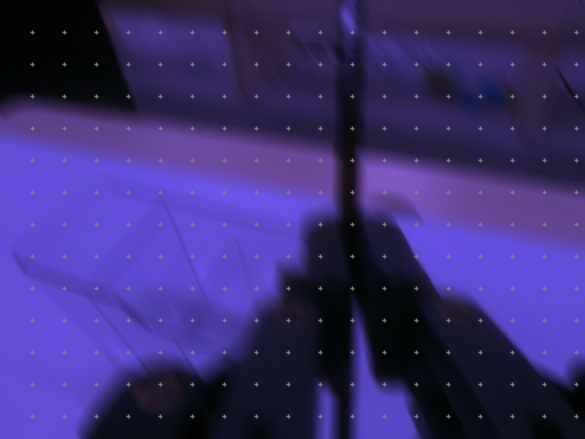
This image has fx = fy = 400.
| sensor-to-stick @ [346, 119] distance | 9.2 centimeters |
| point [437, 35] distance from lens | 139.4 centimeters |
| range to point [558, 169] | 137.7 centimeters |
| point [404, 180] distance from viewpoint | 38.9 centimeters |
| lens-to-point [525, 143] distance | 148.6 centimeters |
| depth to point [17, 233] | 35.1 centimeters |
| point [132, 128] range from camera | 49.3 centimeters |
